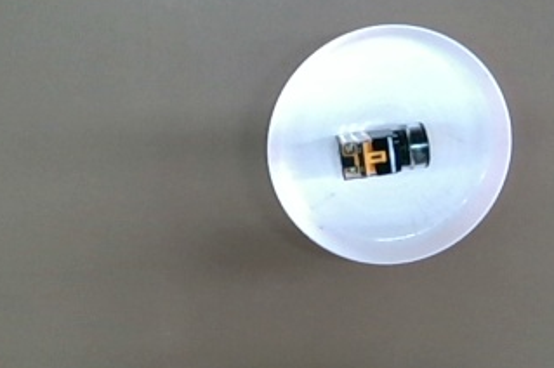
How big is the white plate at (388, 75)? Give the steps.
Real size ≈ 18.4 cm
Edge pixels: (268, 144), (511, 144)
Size in pixels = 511 − 268 = 243 px
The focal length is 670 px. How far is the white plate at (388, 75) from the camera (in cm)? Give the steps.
Distance = focal length × real size ÷ size in pixels = 670 × 18.4 ÷ 243 = 50.7 cm
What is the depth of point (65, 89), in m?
0.514
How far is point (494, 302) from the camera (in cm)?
55.5
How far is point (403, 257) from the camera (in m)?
0.528
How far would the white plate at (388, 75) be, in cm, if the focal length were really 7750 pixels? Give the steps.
Distance = focal length × real size ÷ size in pixels = 7750 × 18.4 ÷ 243 = 586.8 cm
